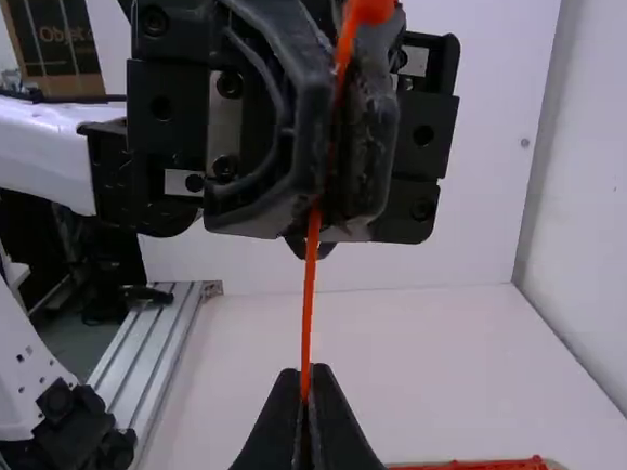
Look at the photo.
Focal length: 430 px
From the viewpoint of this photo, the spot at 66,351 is 1.71 meters away.
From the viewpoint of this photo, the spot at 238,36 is 0.10 meters away.
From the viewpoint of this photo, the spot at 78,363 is 1.64 meters away.
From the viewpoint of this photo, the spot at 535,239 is 0.85 meters away.
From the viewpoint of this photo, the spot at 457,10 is 0.69 meters away.
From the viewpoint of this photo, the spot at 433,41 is 0.14 meters away.
